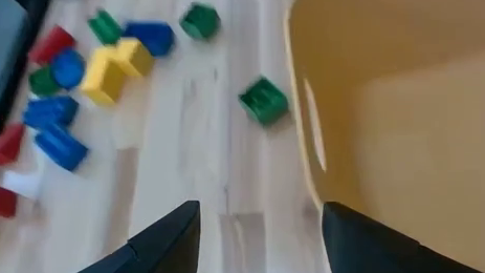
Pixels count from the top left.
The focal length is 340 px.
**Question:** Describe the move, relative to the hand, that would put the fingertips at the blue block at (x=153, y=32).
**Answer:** That's 10.3 cm to the left, 6.1 cm up and 32.3 cm forward.

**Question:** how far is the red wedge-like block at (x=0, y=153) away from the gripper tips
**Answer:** Approximately 40.8 cm.

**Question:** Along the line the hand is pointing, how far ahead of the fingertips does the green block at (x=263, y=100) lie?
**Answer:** 21.0 cm in the pointing direction.

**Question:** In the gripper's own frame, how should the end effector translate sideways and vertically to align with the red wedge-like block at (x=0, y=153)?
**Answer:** In the end effector's frame, pointing the fingers straight at the red wedge-like block at (x=0, y=153) calls for a shift of 28.7 cm to the left and 7.3 cm down.

